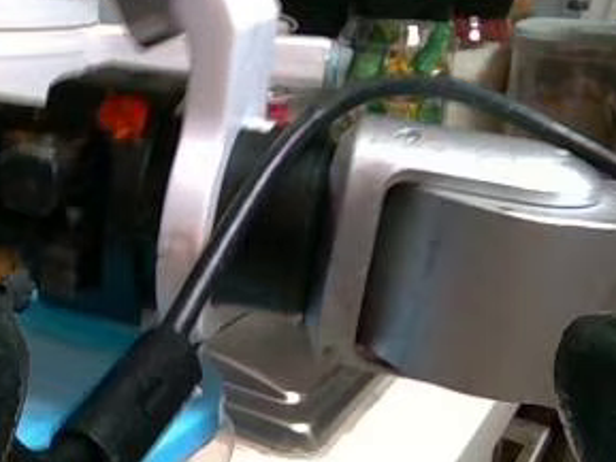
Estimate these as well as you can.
**Of the two, pixel (x=280, y=369) and pixel (x=207, y=218), which one is farther back?**
I think pixel (x=280, y=369).

**Is pixel (x=265, y=165) more than 30 cm from where the picture was taken?**
no

**please estimate depth for pixel (x=261, y=207)
[cm]**
The camera is 18.5 cm from pixel (x=261, y=207).

**What depth would a depth sensor at the camera report for pixel (x=493, y=301) (cm)?**
The depth is 18.2 cm.

**depth of pixel (x=248, y=56)
[cm]**
About 17.9 cm.

